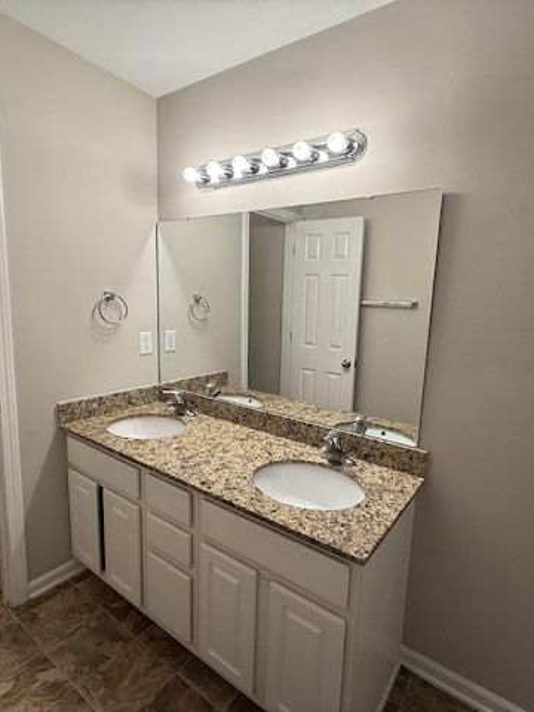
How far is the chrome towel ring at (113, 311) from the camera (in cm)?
185.7
